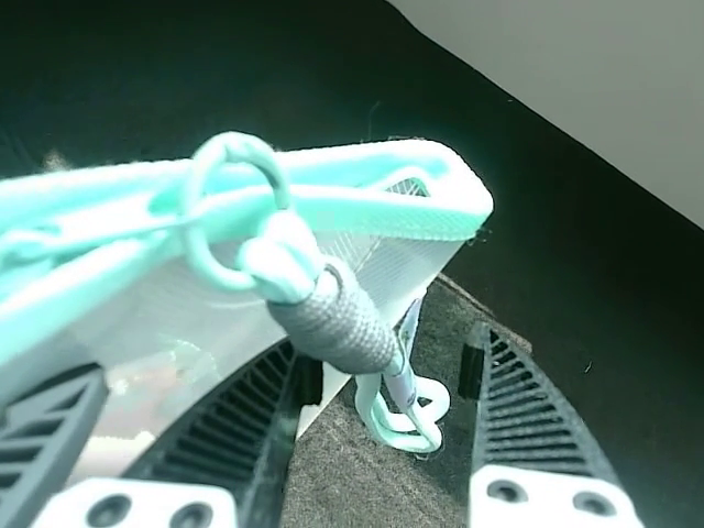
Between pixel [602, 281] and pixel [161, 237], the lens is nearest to pixel [161, 237].
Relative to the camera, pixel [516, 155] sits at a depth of 39.6 cm.
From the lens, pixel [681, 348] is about 34.6 cm away.
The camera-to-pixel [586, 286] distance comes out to 35.6 cm.
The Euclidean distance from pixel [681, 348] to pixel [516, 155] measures 18.3 cm.
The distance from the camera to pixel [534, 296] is 34.7 cm.
